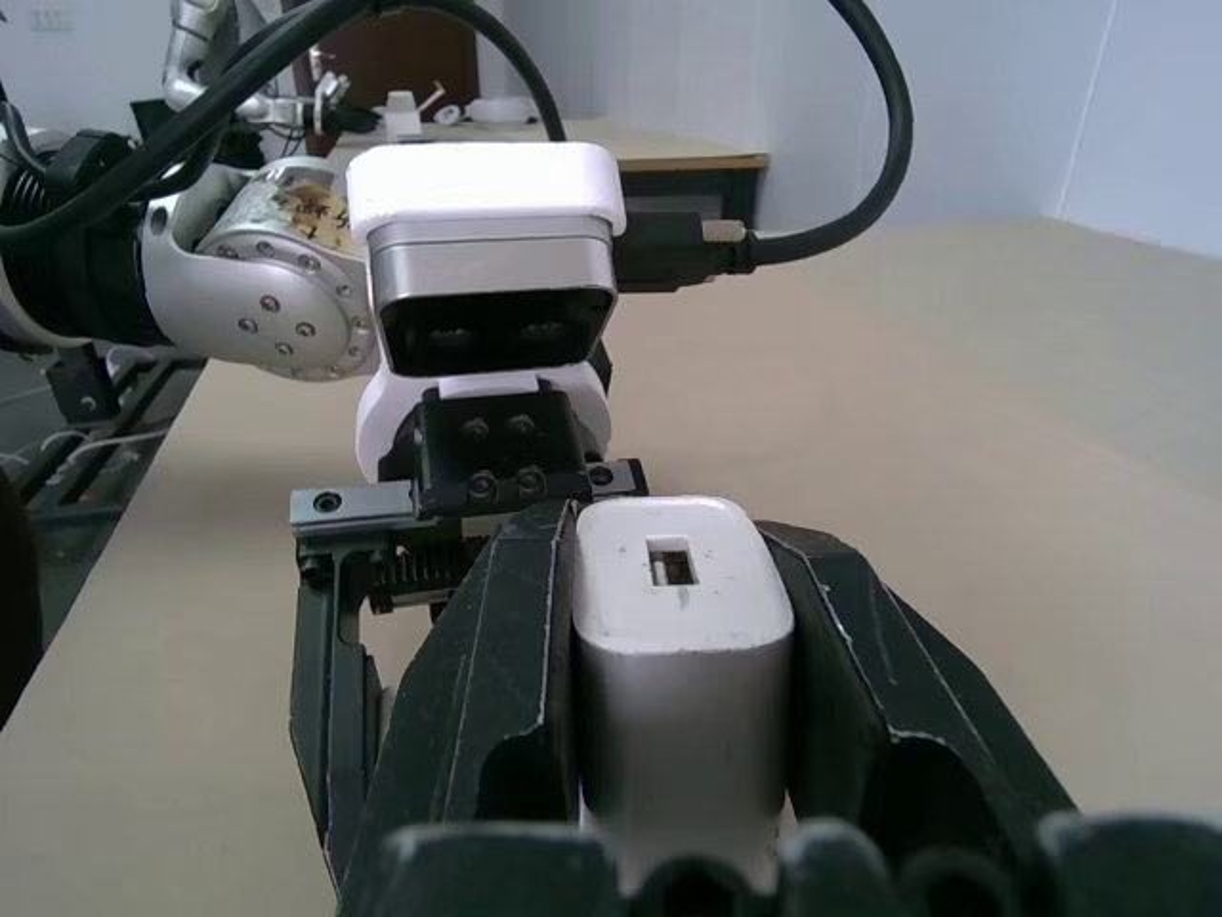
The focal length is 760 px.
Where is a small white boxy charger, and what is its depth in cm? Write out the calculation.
Pixel: (680, 602)
Edge pixels: (582, 696), (786, 693)
Span in pixels = sqrt((786 - 582)^2 + (696 - 693)^2) = 204 px
Physical span ≈ 2.0 cm
Distance from the camera = focal length * physical span / span in pixels = 760 * 2.0 / 204 = 7.5 cm
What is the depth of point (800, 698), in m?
0.073
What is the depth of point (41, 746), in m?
0.179
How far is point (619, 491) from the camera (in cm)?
16.8
